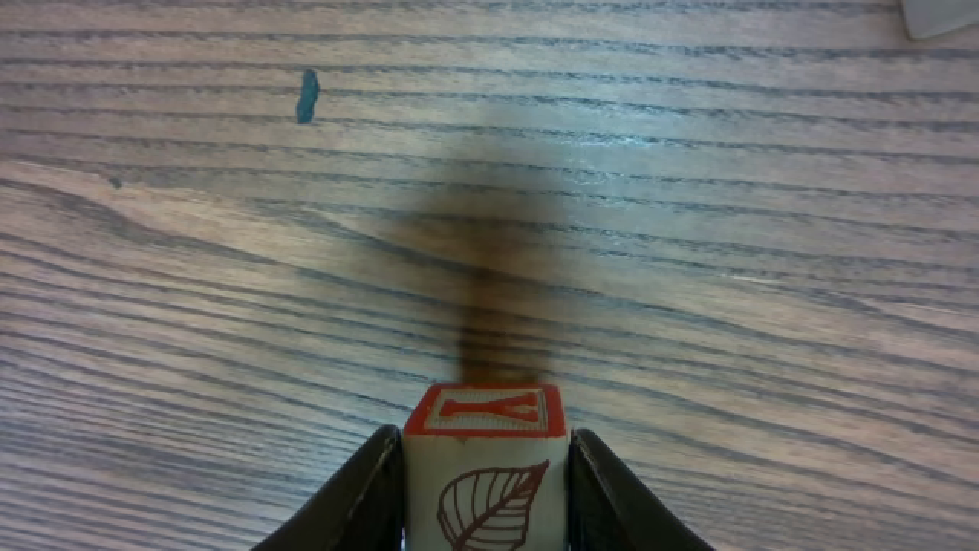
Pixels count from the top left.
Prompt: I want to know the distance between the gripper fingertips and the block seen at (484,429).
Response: Approximately 9 mm.

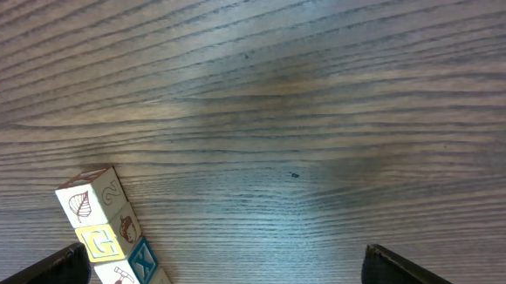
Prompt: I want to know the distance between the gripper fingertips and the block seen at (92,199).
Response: Approximately 124 mm.

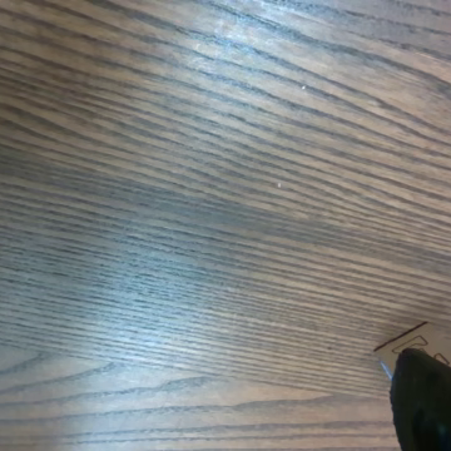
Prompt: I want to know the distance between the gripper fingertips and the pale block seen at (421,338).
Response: Approximately 160 mm.

